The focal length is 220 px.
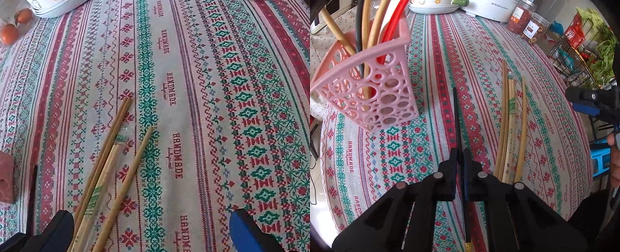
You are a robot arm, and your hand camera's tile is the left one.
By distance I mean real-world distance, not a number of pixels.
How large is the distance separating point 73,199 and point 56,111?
11.6 centimetres

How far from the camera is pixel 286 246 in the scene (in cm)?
12.5

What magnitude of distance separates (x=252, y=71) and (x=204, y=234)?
0.508 ft

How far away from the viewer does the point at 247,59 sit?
205 mm

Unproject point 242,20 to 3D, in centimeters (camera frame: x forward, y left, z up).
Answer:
(23.2, -10.2, 12.8)

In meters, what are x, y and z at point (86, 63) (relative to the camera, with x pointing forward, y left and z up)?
(0.276, 0.089, 0.083)

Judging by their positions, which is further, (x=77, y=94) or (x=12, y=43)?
(x=12, y=43)

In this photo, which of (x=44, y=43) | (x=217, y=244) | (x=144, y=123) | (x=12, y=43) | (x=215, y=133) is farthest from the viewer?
(x=12, y=43)

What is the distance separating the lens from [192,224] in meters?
0.158

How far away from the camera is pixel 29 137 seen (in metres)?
0.258

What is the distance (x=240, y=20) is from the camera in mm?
232

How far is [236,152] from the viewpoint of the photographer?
0.172 meters

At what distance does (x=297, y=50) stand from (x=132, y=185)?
0.215 m

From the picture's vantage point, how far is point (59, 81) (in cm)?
28.1

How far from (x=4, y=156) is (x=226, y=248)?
0.881 feet

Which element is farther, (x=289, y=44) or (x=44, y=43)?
(x=44, y=43)

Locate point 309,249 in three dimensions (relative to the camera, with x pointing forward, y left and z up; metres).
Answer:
(0.116, -0.114, -0.086)

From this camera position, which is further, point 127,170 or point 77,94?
point 77,94

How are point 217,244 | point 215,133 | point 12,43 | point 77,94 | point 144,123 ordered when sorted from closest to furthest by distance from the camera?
point 217,244
point 215,133
point 144,123
point 77,94
point 12,43

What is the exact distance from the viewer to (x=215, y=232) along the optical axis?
149 mm

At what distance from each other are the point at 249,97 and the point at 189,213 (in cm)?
11.4

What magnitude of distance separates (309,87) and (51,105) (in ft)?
0.963

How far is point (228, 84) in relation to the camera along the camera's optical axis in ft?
0.655
